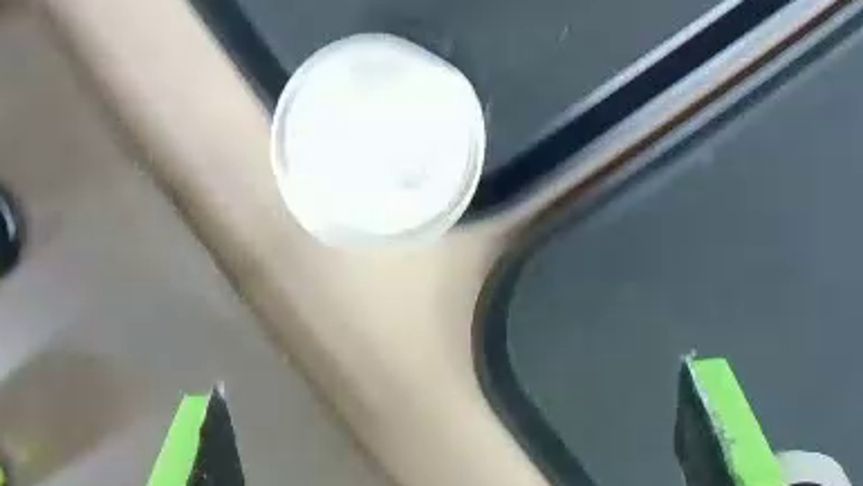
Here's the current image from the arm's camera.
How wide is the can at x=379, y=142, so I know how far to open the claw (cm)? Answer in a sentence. Width-wise, the can at x=379, y=142 comes in at 5.1 centimeters.
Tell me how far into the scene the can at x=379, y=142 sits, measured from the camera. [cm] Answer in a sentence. The z-distance from the camera to the can at x=379, y=142 is 19.1 centimeters.
